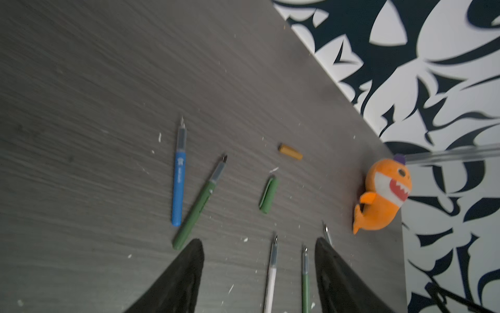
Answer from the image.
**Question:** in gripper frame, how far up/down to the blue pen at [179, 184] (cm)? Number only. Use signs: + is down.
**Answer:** 4.0

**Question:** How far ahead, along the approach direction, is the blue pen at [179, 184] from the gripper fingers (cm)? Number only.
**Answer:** 10.8

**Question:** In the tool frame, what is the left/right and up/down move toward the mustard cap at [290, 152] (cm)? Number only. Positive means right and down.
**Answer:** (6.9, 6.7)

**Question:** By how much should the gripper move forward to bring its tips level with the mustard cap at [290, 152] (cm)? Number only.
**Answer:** 23.5

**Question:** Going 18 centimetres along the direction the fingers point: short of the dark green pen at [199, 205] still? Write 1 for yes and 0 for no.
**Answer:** 0

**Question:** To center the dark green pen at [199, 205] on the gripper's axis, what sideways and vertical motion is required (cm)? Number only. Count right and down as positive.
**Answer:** (-7.0, 6.8)

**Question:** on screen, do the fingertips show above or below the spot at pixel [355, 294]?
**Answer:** above

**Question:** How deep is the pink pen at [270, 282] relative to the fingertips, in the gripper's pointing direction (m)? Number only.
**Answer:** 0.093

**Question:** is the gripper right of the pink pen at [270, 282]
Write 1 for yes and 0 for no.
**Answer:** 0

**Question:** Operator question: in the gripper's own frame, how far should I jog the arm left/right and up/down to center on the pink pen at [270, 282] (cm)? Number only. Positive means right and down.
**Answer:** (2.3, 20.3)

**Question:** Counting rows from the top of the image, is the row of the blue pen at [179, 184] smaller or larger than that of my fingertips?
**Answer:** smaller

